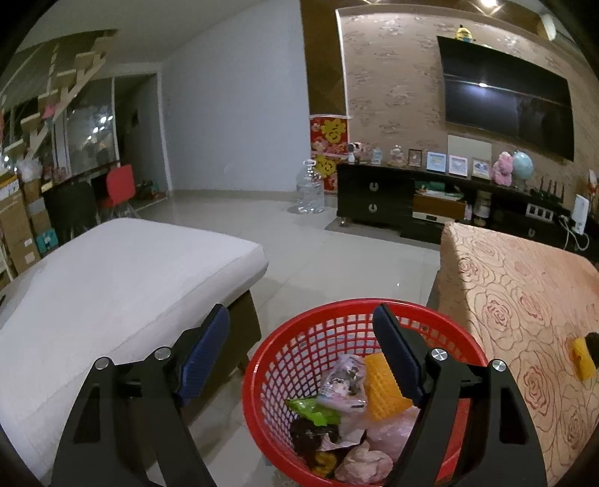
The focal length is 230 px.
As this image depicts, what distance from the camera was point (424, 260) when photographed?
1.15 meters

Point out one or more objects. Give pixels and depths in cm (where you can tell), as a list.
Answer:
- clear plastic bag (343, 378)
- green wrapper (312, 410): 19.9 cm
- white cushion (119, 284): 32.6 cm
- tiled floor (337, 262): 119.6 cm
- yellow sponge (381, 390): 18.8 cm

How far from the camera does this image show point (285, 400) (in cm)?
20.8

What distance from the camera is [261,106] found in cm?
189.5

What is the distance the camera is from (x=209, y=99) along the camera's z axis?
211.1 cm

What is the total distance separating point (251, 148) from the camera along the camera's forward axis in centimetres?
216.4

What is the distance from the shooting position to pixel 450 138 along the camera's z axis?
128.0cm

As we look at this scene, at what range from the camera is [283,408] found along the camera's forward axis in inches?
7.84

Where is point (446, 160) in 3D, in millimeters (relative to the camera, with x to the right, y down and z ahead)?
(898, -541, 1133)

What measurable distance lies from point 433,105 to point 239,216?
1.83 metres

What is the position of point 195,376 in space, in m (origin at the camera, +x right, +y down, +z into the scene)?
(-0.040, 0.048, 0.072)

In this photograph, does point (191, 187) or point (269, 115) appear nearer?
point (269, 115)

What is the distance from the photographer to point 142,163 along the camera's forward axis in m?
3.17

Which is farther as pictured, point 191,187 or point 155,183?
point 155,183

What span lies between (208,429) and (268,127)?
2.24 metres

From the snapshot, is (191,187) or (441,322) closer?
(441,322)

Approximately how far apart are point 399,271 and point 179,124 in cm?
310.8

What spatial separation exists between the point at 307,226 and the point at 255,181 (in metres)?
1.02
